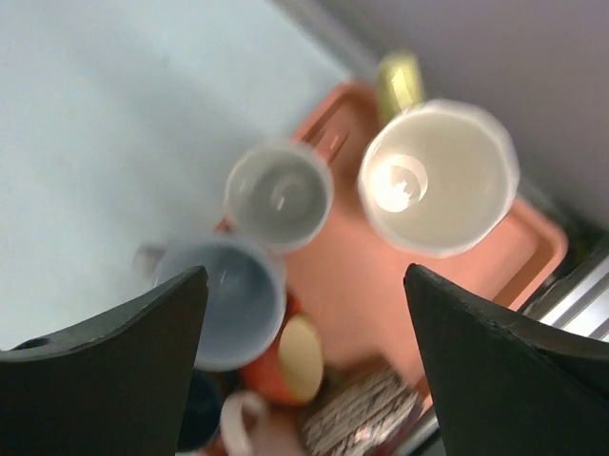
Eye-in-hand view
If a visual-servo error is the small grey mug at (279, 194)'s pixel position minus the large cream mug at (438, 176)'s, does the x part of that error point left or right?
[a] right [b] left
[b] left
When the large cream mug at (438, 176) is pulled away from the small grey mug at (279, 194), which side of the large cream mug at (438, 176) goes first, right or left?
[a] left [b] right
[b] right
